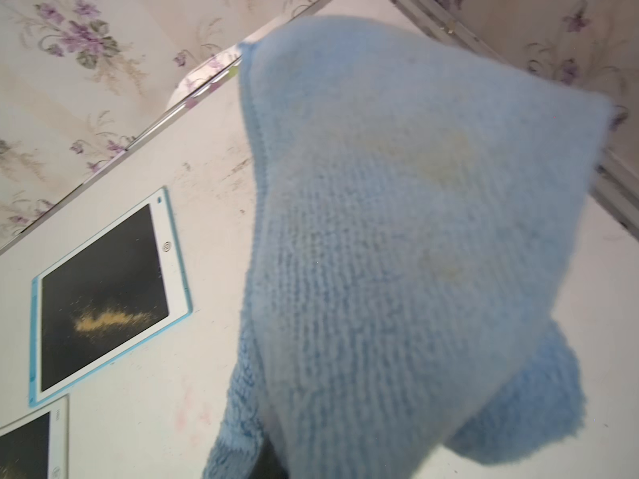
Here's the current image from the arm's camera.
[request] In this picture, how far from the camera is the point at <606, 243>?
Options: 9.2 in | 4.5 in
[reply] 9.2 in
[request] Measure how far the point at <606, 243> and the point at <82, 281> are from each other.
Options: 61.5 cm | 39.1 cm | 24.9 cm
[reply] 61.5 cm
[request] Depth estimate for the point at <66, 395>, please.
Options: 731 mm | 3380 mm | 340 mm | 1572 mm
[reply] 340 mm
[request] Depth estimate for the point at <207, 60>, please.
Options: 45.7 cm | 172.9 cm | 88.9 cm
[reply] 45.7 cm
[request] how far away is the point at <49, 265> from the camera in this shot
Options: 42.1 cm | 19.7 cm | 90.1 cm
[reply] 42.1 cm
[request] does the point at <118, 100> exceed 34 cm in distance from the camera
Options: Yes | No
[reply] Yes
